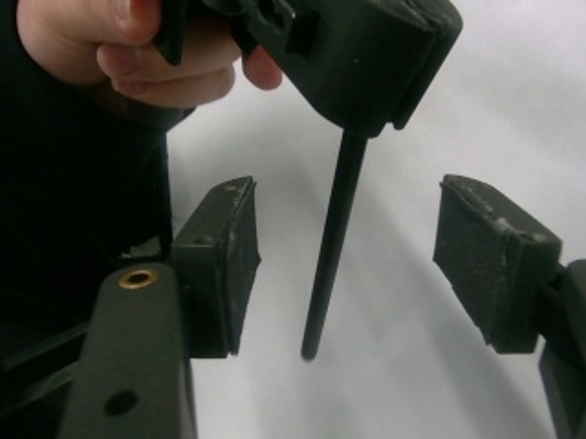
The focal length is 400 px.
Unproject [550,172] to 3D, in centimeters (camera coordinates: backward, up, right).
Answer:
(-15.7, 1.9, 10.6)

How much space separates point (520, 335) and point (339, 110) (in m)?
0.058

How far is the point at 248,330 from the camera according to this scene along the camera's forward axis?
207 millimetres

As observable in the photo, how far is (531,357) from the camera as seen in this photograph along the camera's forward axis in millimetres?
125

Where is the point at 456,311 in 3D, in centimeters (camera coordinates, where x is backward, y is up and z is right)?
(-14.8, -3.5, 6.3)

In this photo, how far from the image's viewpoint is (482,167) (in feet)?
0.583

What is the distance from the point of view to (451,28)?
2.54 inches

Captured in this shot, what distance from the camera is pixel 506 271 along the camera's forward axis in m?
0.075

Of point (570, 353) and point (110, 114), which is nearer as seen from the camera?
point (570, 353)

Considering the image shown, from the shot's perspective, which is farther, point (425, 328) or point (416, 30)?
point (425, 328)

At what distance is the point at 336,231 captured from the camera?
0.089 meters

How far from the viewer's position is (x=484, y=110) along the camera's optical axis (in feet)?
0.644

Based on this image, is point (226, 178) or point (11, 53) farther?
point (226, 178)

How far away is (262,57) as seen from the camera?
0.440 feet

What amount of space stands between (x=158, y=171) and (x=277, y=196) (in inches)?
6.62

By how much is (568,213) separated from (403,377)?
3.48 inches

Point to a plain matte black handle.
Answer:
(332, 262)
